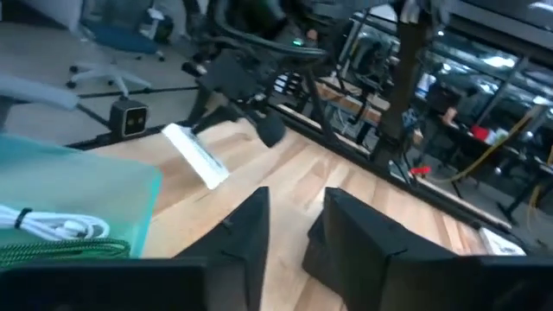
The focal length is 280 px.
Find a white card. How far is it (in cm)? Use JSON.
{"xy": [206, 164], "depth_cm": 31.4}
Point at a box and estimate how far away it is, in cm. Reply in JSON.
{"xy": [58, 180], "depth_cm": 26.6}
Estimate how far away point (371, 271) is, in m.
0.067
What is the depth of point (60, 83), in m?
2.255
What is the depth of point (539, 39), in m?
3.192
